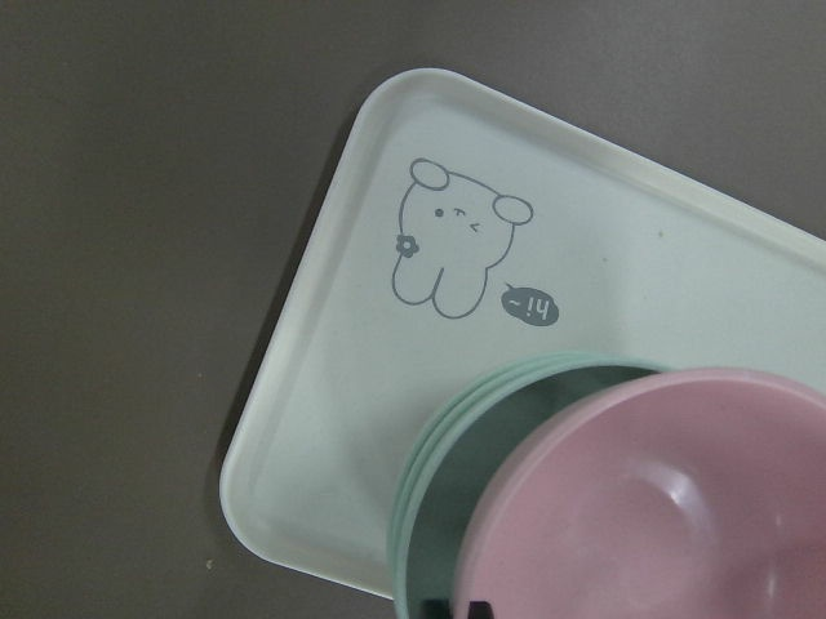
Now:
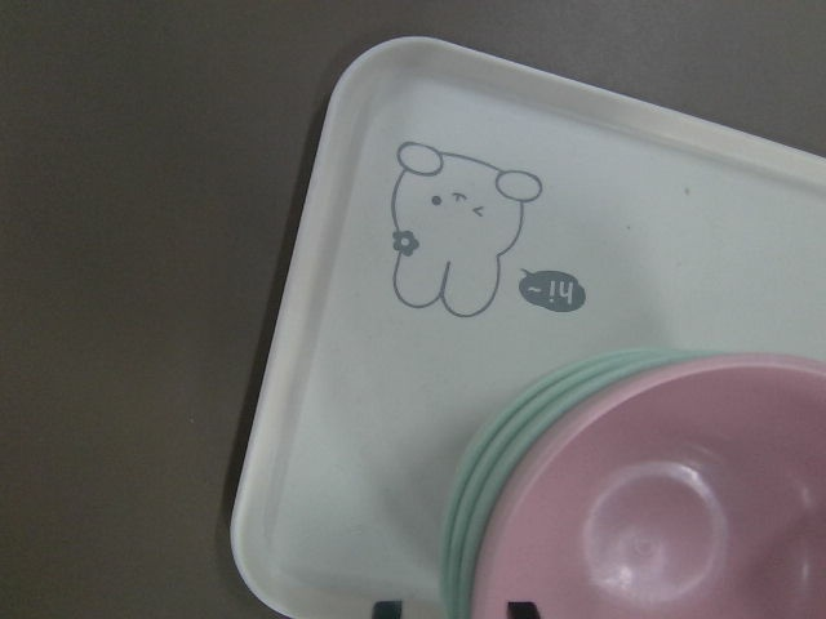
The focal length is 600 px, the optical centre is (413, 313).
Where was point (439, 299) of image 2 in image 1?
[430, 300]
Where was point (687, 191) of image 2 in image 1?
[660, 234]
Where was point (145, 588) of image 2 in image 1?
[138, 518]
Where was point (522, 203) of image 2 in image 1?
[513, 225]
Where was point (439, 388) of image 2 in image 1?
[419, 377]
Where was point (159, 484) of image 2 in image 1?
[163, 428]
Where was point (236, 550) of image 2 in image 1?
[223, 495]
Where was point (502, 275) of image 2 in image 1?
[488, 286]
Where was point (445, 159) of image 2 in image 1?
[452, 177]
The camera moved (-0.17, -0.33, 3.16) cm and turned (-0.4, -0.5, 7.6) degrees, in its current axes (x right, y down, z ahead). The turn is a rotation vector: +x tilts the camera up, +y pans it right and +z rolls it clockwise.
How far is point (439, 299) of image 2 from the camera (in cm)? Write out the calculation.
Same point in image 1: (430, 300)
Lens distortion: small
With the camera's turn undone = (430, 300) rotated by (0.4, 0.5, -7.6) degrees = (433, 293)
Shift in x = 433 - 439 = -6 px, too small to triangulate
Estimated depth ≈ 23.7 cm
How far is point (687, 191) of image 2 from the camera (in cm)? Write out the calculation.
Same point in image 1: (660, 234)
Lens distortion: small
With the camera's turn undone = (660, 234) rotated by (0.4, 0.5, -7.6) degrees = (653, 197)
Shift in x = 653 - 687 = -34 px
Pixels from centre = 653 - 413 = 240 px
Depth = (focal length * move right - pixels from centre * move ahead) / shift = (600 * (-0.17) - 240 * 3.16) / (-34) = (-102 - 758.4) / (-34) = -860.4 / (-34) = 25.3 cm
